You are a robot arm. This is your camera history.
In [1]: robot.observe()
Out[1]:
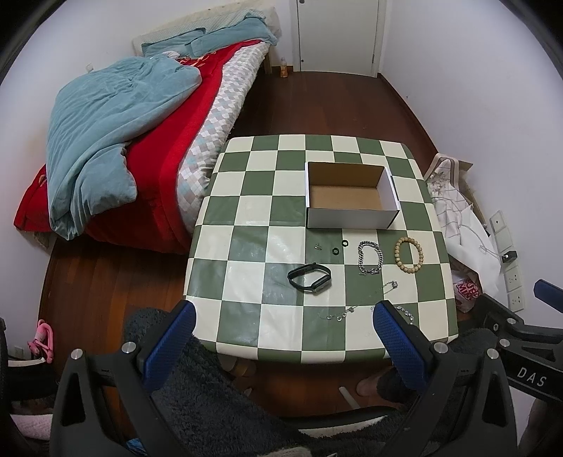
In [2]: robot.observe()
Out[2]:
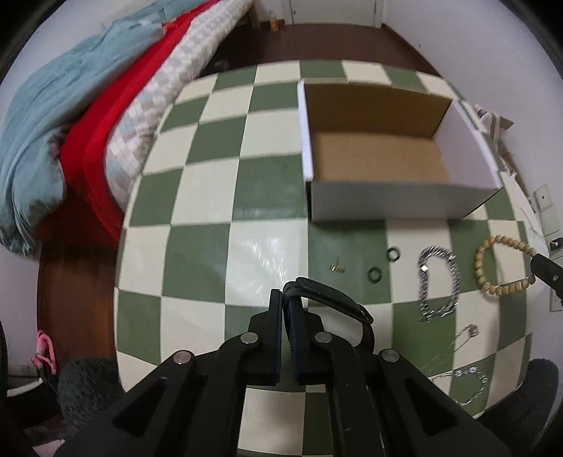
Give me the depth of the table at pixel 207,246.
8.7 inches
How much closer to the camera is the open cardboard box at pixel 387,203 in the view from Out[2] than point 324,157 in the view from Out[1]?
13.4 inches
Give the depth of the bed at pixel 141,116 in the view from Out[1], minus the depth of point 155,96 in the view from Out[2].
7.6 inches
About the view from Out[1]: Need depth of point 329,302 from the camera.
14.5 inches
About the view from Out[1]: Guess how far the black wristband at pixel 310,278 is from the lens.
15.4 inches
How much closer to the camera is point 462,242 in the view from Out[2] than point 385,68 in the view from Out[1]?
53.5 inches
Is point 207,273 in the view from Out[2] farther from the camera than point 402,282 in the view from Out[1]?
No
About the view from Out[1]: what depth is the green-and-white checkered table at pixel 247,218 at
18.1 inches
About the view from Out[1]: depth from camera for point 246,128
52.3 inches
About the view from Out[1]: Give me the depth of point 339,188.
18.9 inches
